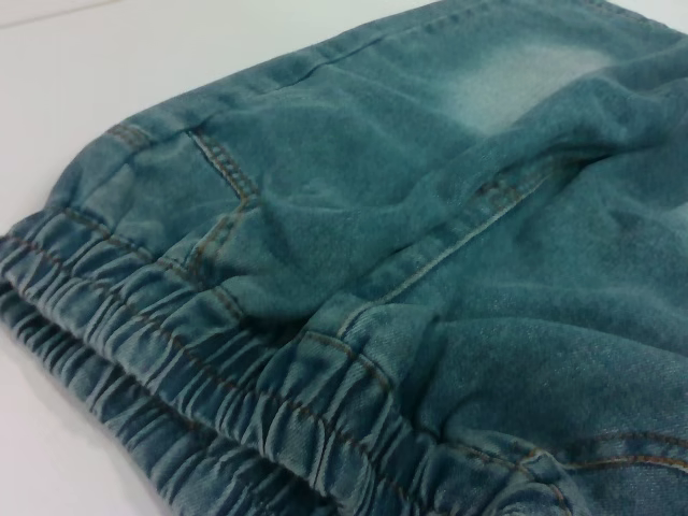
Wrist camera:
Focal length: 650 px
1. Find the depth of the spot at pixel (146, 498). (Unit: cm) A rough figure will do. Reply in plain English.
The spot at pixel (146, 498) appears at a camera distance of 21 cm.
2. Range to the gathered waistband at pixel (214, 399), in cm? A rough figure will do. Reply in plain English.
The scene depth at the gathered waistband at pixel (214, 399) is 23 cm.
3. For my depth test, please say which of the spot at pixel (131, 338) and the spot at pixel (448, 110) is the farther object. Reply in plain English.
Of the pair the spot at pixel (131, 338) and the spot at pixel (448, 110), the one farther out is the spot at pixel (448, 110).
